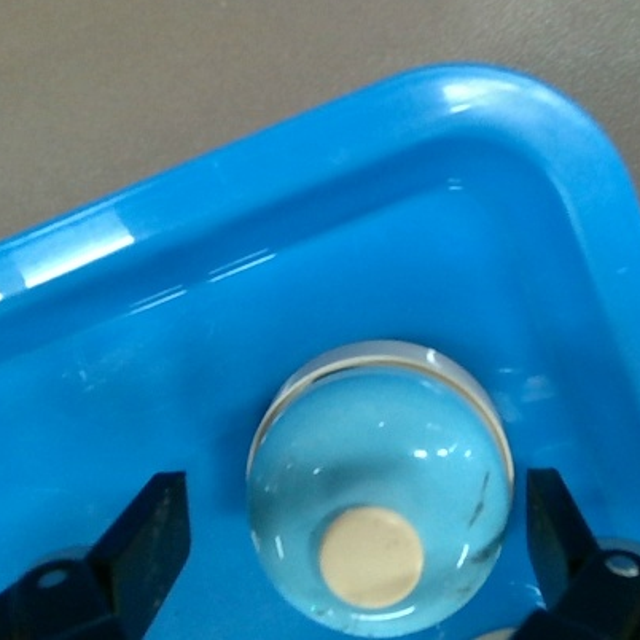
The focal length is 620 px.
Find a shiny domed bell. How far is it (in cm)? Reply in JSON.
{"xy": [386, 433], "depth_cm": 12.5}
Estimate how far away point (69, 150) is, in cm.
15.6
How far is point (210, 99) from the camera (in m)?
0.15
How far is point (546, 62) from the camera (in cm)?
15.0
